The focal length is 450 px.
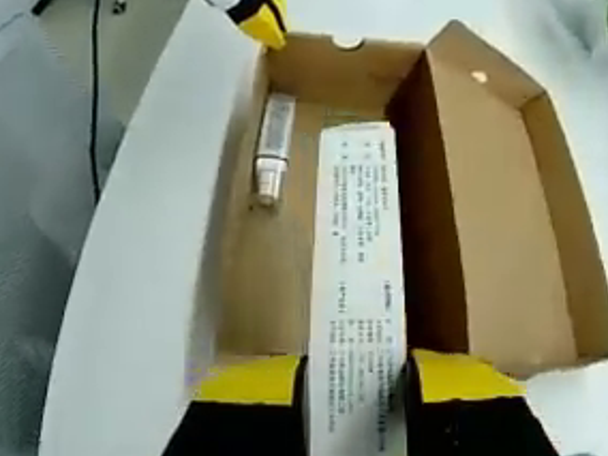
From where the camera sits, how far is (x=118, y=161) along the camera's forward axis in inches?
16.46

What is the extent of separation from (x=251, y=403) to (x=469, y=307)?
208 mm

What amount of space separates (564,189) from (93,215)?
1.506 feet

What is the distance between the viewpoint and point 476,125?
378mm

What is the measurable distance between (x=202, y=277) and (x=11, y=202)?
0.594 ft

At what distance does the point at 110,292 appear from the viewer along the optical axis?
0.355m

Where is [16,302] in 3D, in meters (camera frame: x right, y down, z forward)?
(-0.251, 0.074, 0.333)

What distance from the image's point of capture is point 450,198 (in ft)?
1.011

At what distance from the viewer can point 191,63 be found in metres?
0.490

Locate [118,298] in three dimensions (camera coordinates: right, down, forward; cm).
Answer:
(-15.5, 6.2, 35.3)

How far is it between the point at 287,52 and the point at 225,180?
0.441ft

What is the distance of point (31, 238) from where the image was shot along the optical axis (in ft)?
1.156

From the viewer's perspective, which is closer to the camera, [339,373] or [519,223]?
[339,373]

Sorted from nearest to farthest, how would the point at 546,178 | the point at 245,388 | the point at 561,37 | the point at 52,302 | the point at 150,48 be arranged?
the point at 245,388
the point at 52,302
the point at 546,178
the point at 561,37
the point at 150,48

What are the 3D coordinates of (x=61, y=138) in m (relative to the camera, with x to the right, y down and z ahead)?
(-0.228, -0.074, 0.370)

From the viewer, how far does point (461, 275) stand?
28.0 cm

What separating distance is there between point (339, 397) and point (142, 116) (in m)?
0.411

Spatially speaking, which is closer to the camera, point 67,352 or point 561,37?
point 67,352

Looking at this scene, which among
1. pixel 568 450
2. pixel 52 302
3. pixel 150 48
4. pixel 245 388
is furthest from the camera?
pixel 150 48

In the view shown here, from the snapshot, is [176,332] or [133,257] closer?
[176,332]

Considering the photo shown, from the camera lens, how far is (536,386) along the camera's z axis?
12.83 inches

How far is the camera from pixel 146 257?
1.221 ft

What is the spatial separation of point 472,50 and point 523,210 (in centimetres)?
16.5
